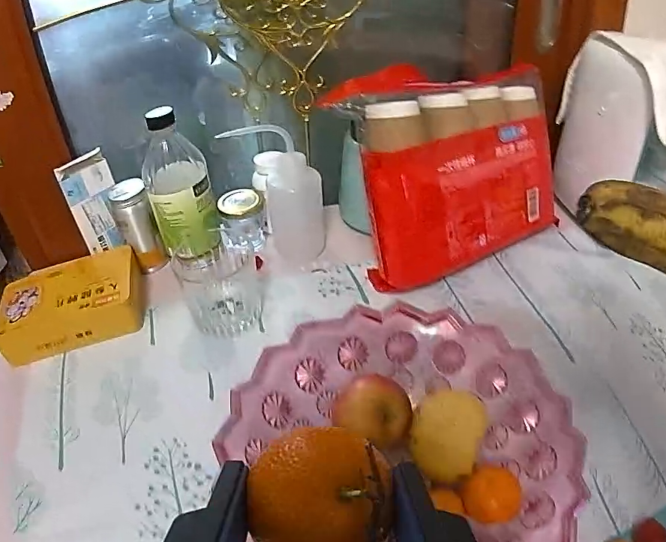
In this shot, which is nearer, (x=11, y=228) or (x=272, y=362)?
(x=272, y=362)

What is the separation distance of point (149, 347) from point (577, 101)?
2.040ft

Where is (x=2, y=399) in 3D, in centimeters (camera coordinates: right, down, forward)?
(-37.5, 12.8, 41.1)

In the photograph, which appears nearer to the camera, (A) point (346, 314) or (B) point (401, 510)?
(B) point (401, 510)

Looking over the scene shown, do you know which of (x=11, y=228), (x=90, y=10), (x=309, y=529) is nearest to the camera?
(x=309, y=529)

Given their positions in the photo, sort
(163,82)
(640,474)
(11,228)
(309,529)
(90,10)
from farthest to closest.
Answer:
1. (11,228)
2. (163,82)
3. (90,10)
4. (640,474)
5. (309,529)

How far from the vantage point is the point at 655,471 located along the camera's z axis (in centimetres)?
33.8

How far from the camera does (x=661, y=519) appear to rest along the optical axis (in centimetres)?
30.0

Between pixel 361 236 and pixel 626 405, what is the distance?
37.4 cm

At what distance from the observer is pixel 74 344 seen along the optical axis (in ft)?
1.502

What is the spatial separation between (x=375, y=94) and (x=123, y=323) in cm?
35.5

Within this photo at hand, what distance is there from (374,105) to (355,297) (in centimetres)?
20.8

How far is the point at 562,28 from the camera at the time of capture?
55.0 centimetres

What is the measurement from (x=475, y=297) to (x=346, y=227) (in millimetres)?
194

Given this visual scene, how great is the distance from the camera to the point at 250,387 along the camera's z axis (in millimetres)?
346

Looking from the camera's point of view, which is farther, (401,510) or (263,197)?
(263,197)

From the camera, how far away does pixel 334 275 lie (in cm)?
53.6

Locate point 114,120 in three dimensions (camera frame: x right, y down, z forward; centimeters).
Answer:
(-26.7, -20.0, 51.4)

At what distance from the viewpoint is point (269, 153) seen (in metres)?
0.546

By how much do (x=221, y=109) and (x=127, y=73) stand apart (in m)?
0.130

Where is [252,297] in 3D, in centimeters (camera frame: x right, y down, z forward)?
(-8.7, 2.8, 49.3)

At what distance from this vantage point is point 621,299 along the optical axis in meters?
0.509

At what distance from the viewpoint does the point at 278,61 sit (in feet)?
1.762
